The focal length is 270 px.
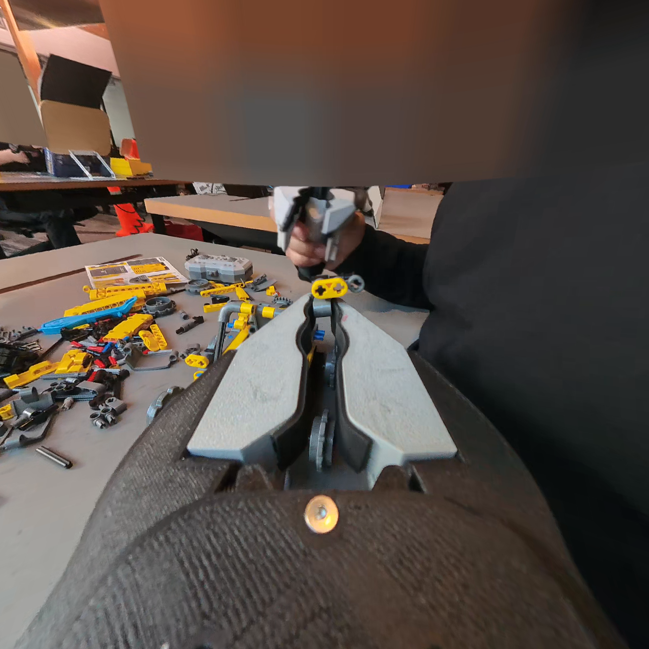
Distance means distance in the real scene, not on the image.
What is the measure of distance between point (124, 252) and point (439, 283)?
642mm

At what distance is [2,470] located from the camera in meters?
0.18

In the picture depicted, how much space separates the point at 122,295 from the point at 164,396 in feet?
0.84

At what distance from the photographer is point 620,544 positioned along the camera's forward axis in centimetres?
13.9

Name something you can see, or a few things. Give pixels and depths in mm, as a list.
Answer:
- leaflet [133, 272]: 492 mm
- grey table [52, 498]: 165 mm
- grey block [218, 267]: 447 mm
- black pin [54, 457]: 183 mm

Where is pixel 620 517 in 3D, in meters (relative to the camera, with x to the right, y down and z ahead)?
(0.151, 0.099, 0.140)

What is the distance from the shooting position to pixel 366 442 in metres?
0.07

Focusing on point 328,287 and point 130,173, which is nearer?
point 328,287

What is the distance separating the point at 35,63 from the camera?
4518 mm

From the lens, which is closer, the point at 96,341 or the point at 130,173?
the point at 96,341

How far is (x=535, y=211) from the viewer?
182 millimetres

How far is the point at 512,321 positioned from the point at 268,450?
19.1cm

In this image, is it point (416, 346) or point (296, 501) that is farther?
point (416, 346)

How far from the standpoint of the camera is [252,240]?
689 mm

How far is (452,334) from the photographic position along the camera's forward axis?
24.6 centimetres

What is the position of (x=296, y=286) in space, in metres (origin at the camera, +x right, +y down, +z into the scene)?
(-0.049, -0.066, 0.478)

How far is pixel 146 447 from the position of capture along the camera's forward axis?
0.07m

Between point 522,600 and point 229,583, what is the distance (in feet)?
0.14
